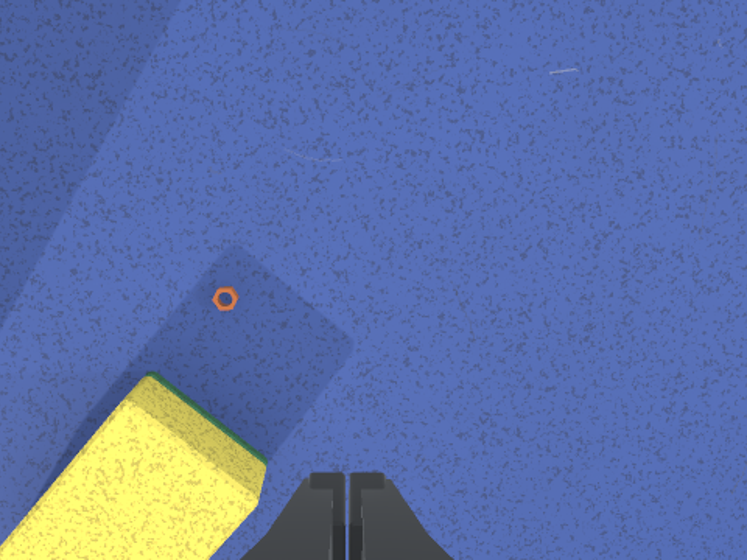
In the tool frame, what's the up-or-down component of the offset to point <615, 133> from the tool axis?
2.8 inches up
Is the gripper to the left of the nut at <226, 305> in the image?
no
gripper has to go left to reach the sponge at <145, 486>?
yes
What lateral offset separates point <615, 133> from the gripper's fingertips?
4.5 inches to the right
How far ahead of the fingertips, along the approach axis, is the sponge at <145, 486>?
5.2 inches
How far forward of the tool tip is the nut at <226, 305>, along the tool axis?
6.6 inches
